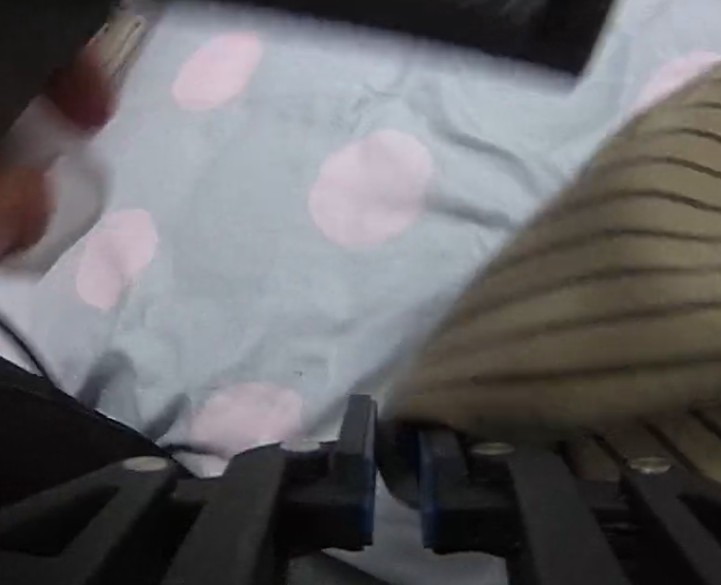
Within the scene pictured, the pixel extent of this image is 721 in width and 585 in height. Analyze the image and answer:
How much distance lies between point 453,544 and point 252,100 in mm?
380

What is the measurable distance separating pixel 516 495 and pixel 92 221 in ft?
1.394

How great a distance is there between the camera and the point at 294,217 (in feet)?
1.222

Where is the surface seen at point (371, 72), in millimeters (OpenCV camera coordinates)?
(6, -126, 397)

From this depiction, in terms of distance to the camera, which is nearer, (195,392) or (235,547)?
(235,547)

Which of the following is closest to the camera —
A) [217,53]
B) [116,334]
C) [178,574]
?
[178,574]

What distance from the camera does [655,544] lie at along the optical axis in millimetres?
72

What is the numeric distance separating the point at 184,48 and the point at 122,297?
0.663 ft

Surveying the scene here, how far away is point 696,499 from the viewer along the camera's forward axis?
0.080m

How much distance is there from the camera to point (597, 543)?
0.070 m

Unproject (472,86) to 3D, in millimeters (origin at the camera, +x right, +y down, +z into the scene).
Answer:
(58, -108, 360)

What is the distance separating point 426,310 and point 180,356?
0.136 metres

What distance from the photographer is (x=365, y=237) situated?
34.8 cm

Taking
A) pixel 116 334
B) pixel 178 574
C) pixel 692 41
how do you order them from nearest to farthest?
pixel 178 574 < pixel 692 41 < pixel 116 334

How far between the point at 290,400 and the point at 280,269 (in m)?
0.070

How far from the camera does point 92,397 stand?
1.276ft

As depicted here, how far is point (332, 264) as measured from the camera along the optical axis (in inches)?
13.81

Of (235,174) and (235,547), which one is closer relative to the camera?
(235,547)

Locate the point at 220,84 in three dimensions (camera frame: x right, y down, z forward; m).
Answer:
(-0.094, -0.137, 0.454)

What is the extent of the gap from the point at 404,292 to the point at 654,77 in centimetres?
16.2

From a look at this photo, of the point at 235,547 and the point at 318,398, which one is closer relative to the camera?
the point at 235,547

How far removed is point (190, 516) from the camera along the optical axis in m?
0.085

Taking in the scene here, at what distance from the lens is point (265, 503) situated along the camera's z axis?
0.082 metres
